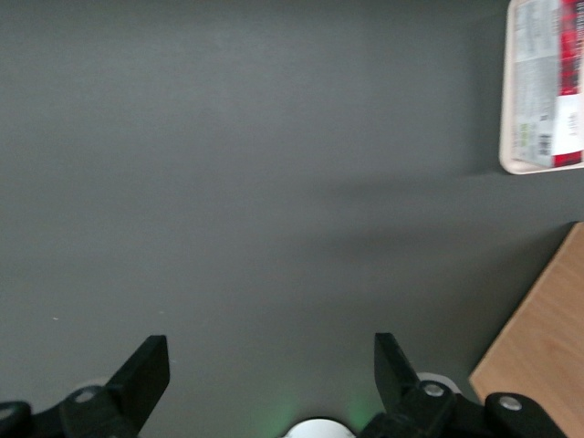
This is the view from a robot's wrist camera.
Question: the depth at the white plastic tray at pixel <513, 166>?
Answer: About 554 millimetres from the camera.

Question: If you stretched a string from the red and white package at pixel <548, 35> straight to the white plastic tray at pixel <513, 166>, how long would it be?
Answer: Best guess: 190 millimetres.

